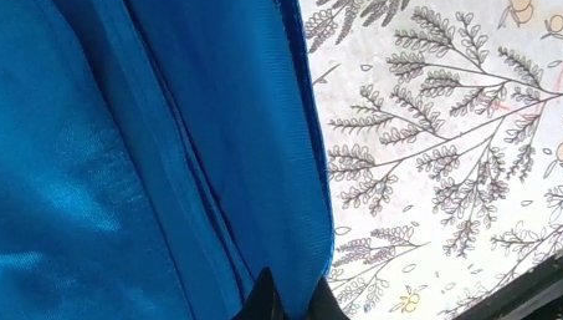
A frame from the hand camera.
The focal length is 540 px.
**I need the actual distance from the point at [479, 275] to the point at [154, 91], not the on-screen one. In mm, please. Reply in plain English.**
Between the point at [479, 275] and the point at [154, 91], the distance is 161 millimeters.

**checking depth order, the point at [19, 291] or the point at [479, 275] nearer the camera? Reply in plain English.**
Depth-wise, of the point at [19, 291] and the point at [479, 275], the nearer is the point at [19, 291].

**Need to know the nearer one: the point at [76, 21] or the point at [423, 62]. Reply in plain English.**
Between the point at [423, 62] and the point at [76, 21], the nearer to the camera turns out to be the point at [76, 21].

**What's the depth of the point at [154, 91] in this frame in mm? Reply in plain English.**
Measured from the camera, the point at [154, 91] is 175 millimeters away.

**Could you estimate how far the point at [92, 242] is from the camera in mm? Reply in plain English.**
Along the camera's viewing axis, the point at [92, 242] is 187 millimeters out.

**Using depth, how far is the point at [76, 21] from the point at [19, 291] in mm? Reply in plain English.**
The Euclidean distance from the point at [76, 21] to the point at [19, 291] measures 94 millimeters.

